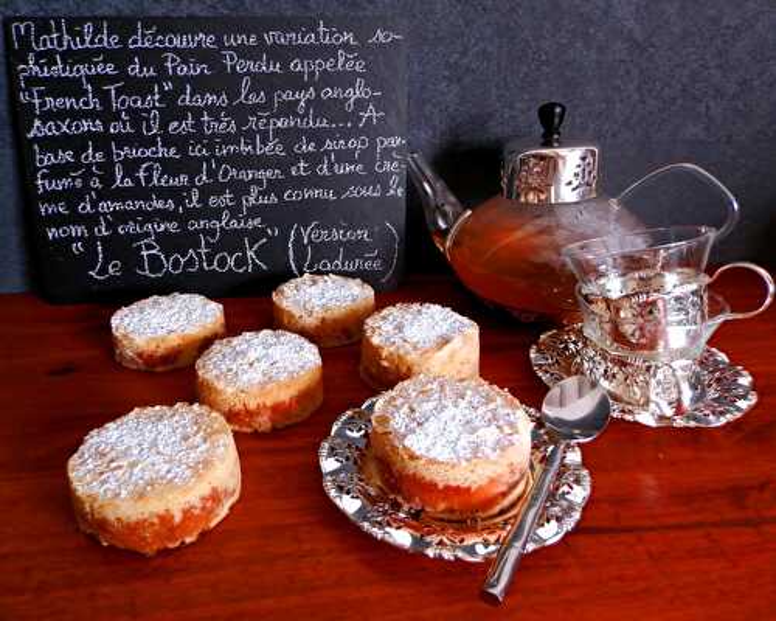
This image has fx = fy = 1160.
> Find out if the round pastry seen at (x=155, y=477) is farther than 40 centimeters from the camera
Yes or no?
yes
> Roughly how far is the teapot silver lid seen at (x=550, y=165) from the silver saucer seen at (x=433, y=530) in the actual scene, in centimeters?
23.7 centimeters
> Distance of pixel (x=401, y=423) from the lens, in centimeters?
55.3 centimeters
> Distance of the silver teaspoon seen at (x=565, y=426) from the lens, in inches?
23.2 inches
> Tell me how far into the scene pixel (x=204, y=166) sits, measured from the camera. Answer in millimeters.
719 millimeters
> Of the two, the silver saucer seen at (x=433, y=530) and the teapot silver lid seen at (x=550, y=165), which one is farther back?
the teapot silver lid
